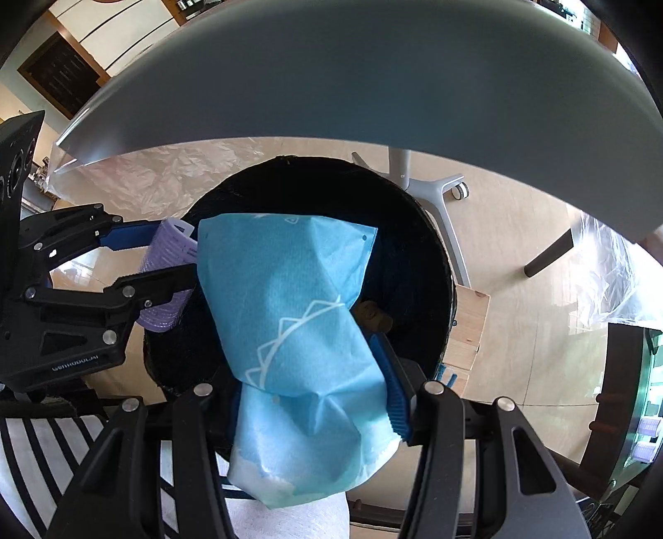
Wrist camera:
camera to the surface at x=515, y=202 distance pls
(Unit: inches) 34.5 inches.
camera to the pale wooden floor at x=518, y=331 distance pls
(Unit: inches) 29.1 inches.
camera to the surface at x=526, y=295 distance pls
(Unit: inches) 30.2 inches.
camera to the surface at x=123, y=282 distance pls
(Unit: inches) 3.7 inches.
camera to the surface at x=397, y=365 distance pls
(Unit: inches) 3.6 inches.
